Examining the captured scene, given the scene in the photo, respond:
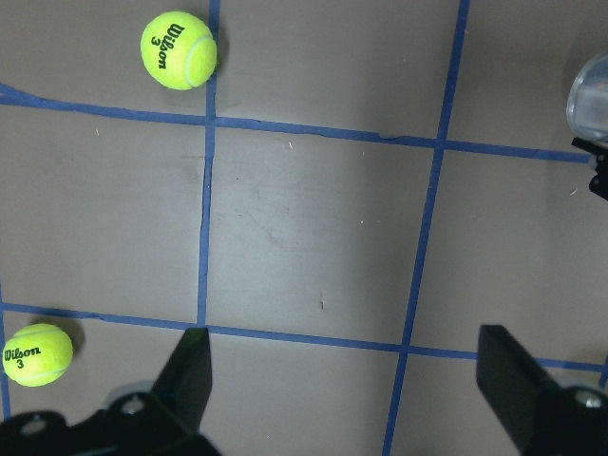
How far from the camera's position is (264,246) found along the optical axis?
48.9cm

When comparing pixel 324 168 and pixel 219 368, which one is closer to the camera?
pixel 324 168

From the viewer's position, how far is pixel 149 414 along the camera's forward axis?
9.5 centimetres

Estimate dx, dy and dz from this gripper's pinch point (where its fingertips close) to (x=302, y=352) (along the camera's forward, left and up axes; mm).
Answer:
(362, 22, -110)

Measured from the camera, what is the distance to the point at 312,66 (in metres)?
0.44

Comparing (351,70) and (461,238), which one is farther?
(461,238)

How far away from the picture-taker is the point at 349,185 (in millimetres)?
470

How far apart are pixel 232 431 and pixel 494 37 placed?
0.53 metres

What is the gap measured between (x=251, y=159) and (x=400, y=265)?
0.20m

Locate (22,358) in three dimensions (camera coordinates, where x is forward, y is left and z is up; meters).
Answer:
(0.465, 0.304, -0.139)

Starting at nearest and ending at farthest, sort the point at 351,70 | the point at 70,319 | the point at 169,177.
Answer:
1. the point at 351,70
2. the point at 169,177
3. the point at 70,319

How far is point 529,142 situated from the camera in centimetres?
45.5

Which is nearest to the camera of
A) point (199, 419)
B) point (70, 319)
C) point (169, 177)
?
point (199, 419)

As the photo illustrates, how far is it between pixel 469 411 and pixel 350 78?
16.24 inches

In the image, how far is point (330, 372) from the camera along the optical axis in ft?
1.73

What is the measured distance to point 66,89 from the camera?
1.478 feet

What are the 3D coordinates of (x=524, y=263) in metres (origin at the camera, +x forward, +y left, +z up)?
(0.487, -0.234, -0.041)

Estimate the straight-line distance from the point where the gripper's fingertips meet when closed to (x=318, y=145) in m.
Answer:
0.32

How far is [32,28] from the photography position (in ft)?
1.43

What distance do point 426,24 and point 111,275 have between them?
16.74 inches

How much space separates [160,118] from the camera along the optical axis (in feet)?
1.50

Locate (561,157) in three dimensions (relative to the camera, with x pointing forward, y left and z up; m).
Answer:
(0.457, -0.258, 0.071)

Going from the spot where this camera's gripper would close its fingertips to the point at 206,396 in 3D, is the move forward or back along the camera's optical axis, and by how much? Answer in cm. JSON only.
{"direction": "back", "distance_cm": 2.1}

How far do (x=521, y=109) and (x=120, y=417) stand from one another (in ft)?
1.51

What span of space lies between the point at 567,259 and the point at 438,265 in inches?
5.53

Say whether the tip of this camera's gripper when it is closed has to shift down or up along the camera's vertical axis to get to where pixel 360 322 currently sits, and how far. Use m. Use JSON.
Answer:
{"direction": "down", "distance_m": 0.072}

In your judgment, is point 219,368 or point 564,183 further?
point 219,368
